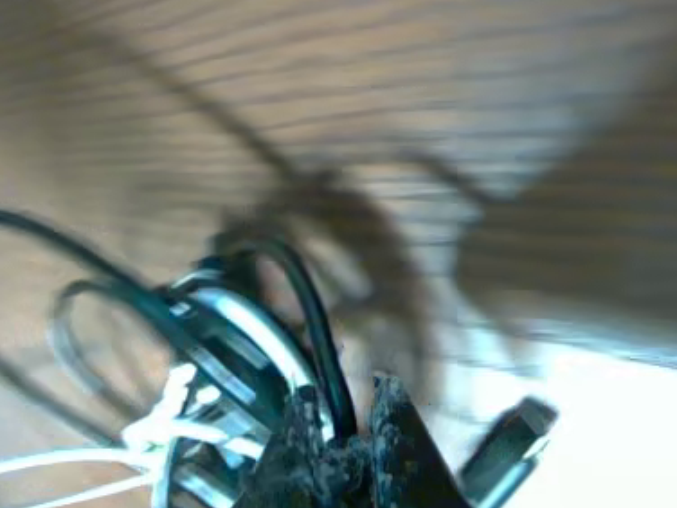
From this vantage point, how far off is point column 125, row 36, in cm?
14cm
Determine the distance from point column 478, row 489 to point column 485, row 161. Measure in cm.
7cm
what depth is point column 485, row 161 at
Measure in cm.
10cm
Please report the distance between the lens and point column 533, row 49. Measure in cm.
9cm
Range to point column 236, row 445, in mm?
141mm
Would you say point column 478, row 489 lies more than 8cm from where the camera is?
yes
